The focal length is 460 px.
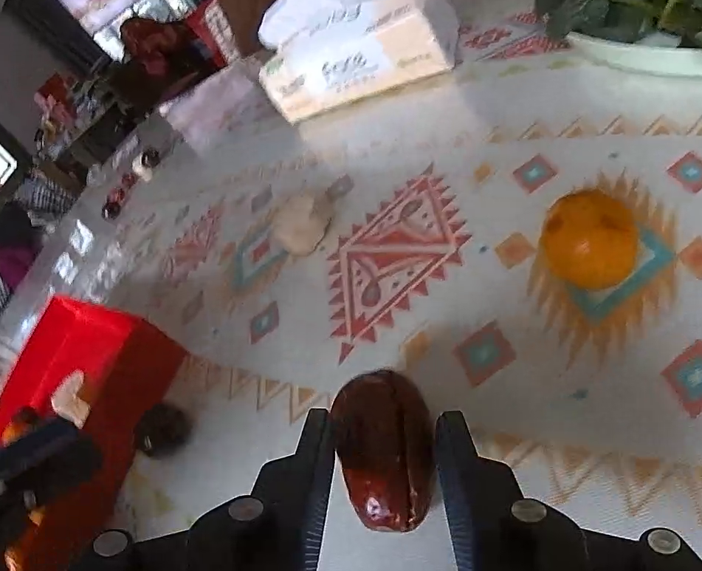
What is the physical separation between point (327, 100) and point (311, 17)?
0.217ft

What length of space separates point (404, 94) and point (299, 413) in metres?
0.22

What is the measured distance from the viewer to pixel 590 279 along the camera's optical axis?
0.12 m

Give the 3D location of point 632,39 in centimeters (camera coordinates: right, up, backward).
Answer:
(14.0, 12.8, -17.4)

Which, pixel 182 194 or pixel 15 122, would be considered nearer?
pixel 182 194

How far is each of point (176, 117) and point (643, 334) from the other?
738 millimetres

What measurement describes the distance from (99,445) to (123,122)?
3.67 m

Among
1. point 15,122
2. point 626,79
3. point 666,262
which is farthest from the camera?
point 15,122

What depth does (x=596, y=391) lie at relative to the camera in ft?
0.37

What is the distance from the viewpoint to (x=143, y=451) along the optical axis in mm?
177

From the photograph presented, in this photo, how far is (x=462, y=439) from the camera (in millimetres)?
95

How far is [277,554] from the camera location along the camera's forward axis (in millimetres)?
66

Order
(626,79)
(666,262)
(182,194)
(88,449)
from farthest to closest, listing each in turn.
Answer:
(182,194)
(626,79)
(88,449)
(666,262)

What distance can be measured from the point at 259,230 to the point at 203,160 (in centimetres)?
20.2

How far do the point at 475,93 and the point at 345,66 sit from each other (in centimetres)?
9.4

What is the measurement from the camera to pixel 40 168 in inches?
143.33

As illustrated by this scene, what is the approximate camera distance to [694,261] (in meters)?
0.12

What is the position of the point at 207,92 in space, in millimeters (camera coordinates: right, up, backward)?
(-230, 307, -652)

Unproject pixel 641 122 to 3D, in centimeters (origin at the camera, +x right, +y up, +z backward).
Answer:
(12.7, 7.4, -16.2)

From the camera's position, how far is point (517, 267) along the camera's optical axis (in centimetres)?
15.4

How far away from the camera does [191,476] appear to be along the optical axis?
17.7 centimetres

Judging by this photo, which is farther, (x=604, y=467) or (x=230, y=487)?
(x=230, y=487)

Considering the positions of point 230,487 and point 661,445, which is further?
point 230,487
